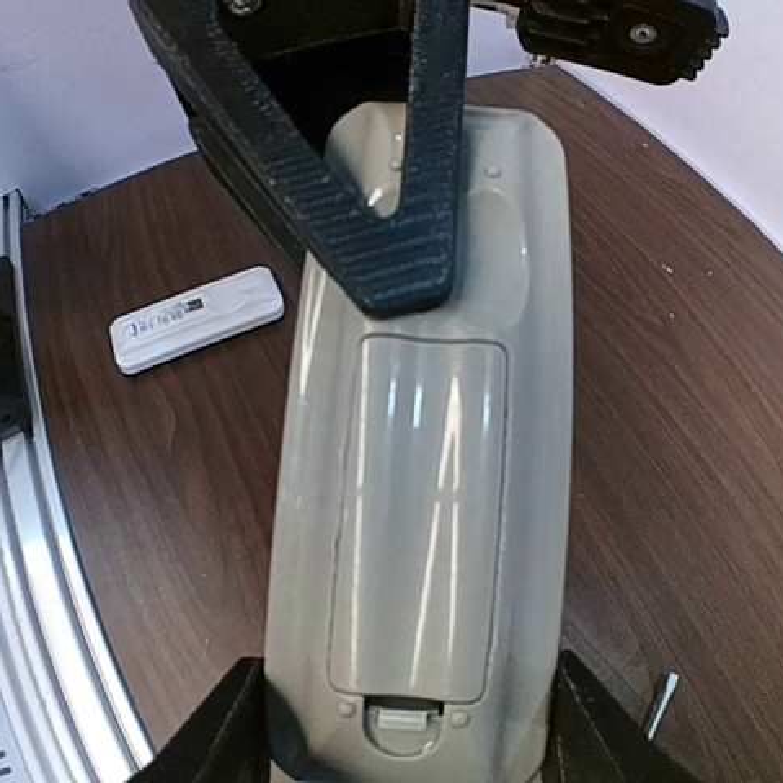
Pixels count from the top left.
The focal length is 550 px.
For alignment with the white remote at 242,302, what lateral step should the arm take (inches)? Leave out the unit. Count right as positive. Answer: -4.5
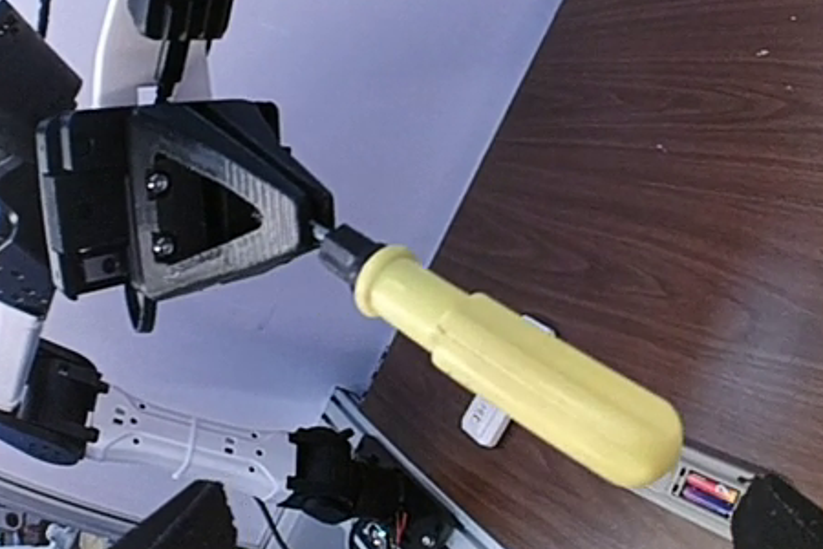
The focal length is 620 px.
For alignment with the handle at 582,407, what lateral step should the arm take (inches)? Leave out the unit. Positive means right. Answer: 0.7
